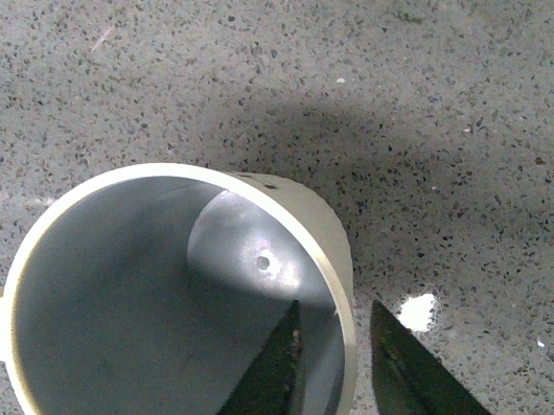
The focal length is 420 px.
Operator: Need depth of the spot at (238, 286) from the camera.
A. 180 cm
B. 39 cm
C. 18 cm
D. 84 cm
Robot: C.
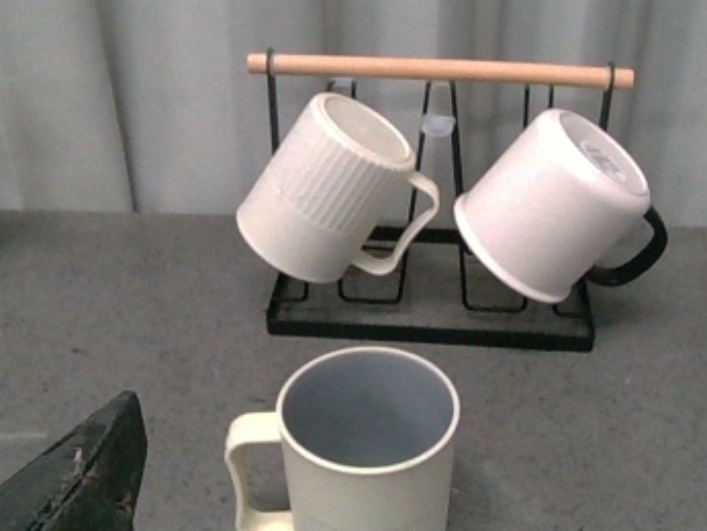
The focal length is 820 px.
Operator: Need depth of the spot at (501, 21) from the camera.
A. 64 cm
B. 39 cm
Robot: A.
